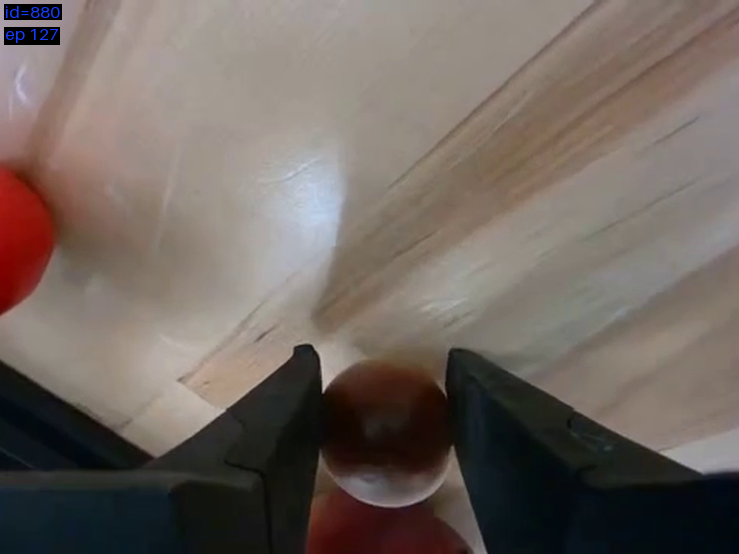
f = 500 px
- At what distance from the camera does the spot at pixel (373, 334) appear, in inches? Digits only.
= 4.3
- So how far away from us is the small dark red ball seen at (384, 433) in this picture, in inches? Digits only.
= 3.7
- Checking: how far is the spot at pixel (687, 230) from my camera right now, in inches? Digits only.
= 3.3
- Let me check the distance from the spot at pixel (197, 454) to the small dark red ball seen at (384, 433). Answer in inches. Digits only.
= 1.7
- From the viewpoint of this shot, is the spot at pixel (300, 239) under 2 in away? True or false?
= False.
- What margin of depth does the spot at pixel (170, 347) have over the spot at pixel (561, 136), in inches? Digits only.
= 1.8
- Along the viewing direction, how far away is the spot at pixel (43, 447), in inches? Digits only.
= 5.6
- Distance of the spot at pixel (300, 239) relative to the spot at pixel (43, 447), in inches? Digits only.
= 4.4
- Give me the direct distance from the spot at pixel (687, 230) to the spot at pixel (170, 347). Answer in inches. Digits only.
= 4.4
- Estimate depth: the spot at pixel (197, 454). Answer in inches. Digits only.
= 2.4
